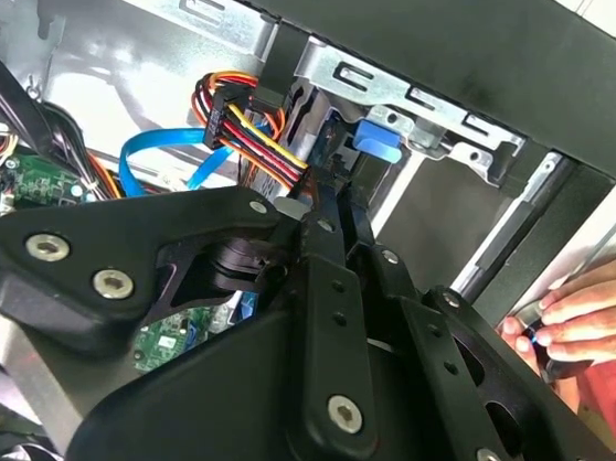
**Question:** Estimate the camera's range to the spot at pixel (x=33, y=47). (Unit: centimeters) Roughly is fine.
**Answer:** 21 centimeters

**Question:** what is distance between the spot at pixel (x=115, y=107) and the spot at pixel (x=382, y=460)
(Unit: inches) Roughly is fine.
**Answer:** 11 inches

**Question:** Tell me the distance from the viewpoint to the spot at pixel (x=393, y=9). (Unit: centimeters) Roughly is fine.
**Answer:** 12 centimeters

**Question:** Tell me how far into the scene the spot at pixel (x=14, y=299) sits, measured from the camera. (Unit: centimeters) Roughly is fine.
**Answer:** 7 centimeters

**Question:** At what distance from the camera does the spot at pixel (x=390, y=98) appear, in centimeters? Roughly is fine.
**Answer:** 14 centimeters

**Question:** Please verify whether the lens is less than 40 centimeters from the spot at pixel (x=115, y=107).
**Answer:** yes

